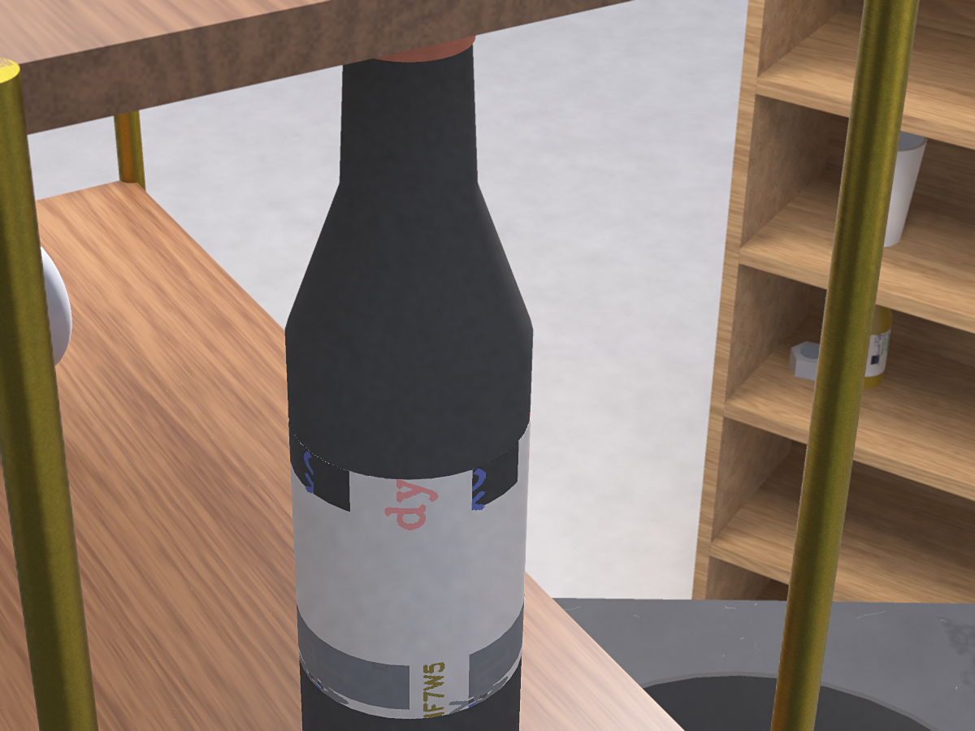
- So how far away from us is the point at (872, 250) in this picture (cm)?
- 42.1 centimeters
- How far from the camera would you say the point at (678, 590) is (cm)?
- 225.3 centimeters
- How far does the point at (743, 719) lie from the point of view of this shot (cm)?
- 91.1 centimeters
- Which one is closer to the lens, the point at (552, 72) or the point at (448, 83), in this image?
- the point at (448, 83)
- In the actual world, the point at (448, 83) is how far from the point at (328, 72) (cm)?
- 311.1 centimeters
- What's the distance to the point at (745, 691) from the camera position (cm)?
- 91.0 centimeters
